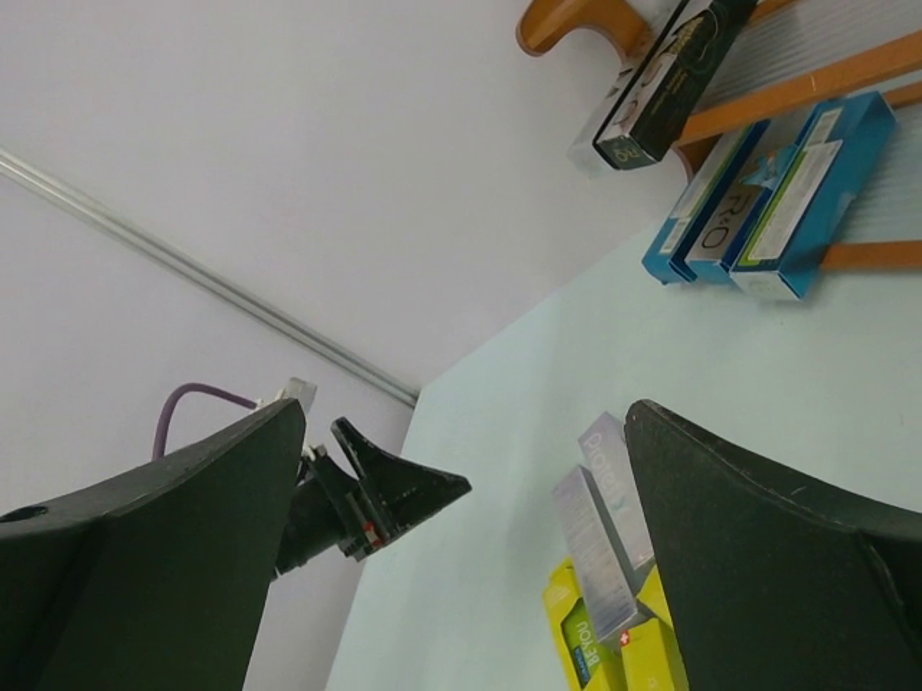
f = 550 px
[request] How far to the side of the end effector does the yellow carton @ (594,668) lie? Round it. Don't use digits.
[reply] Right eight centimetres.
